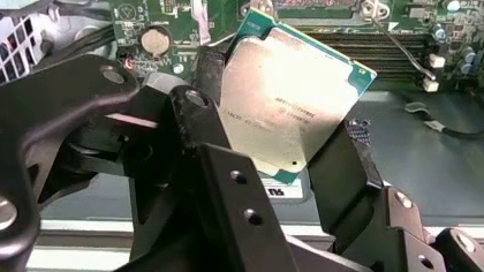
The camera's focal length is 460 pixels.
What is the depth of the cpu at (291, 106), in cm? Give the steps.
True span ≈ 4.2 cm
Edge pixels: (222, 70), (333, 129)
Span in pixels = sqrt((333 - 222)^2 + (129 - 70)^2) = 126 px
Distance from the camera = focal length * true span / span in pixels = 460 * 4.2 / 126 = 15.3 cm
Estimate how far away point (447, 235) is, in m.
0.11
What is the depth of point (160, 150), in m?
0.11
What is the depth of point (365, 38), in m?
0.33
